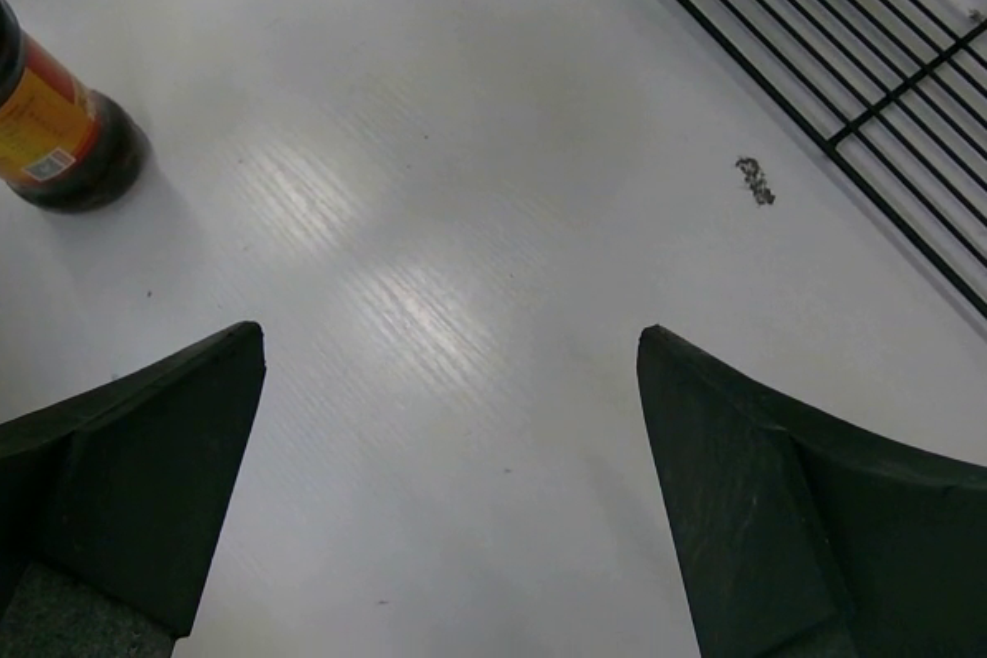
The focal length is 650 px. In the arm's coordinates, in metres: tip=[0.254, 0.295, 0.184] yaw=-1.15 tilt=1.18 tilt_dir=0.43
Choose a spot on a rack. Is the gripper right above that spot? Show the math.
Rack: at (863, 53)
Going straight down, the gripper lands at: (472, 403)
Error right in the image ≈ 0.214 m
Error up in the image ≈ 0.187 m
Image right, in the arm's axes = (cos(yaw), sin(yaw)) = (cos(-1.15), sin(-1.15)) = (0.408, -0.913)
Image up, in the arm's axes = (-sin(yaw), cos(yaw)) = (0.913, 0.408)
Move = error right · image right + error up · image up = 0.214 · (0.408, -0.913) + 0.187 · (0.913, 0.408) = (0.258, -0.119) m
Goal = tip + move = (0.254, 0.295) + (0.258, -0.119) = (0.512, 0.176) m
Distance to move = √(0.258² + (-0.119)²) = 0.284 m
Lined up (within 0.02 m)? 0.284 ≥ 0.02, so no
